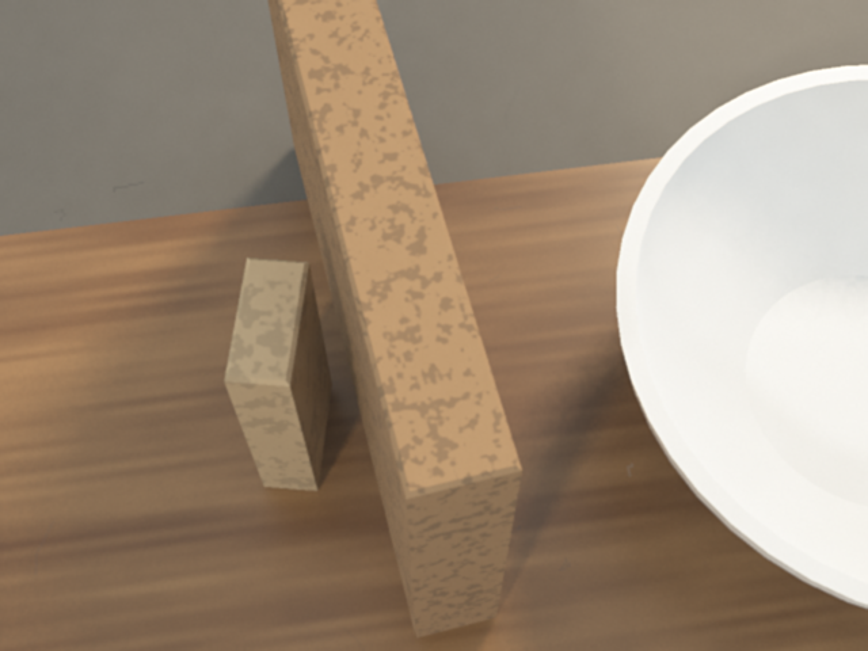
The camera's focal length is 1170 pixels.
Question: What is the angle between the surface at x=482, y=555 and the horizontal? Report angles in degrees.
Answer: 90 degrees

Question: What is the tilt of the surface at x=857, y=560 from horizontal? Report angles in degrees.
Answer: 46 degrees

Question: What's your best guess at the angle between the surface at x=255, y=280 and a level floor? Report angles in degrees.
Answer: 0 degrees

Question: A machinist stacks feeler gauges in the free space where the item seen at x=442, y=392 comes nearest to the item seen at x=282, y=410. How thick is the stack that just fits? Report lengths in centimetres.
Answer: 0.5 cm

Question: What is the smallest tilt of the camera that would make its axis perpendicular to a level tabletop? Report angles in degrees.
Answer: 28 degrees

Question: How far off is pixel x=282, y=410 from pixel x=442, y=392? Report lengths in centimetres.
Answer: 5.7 cm

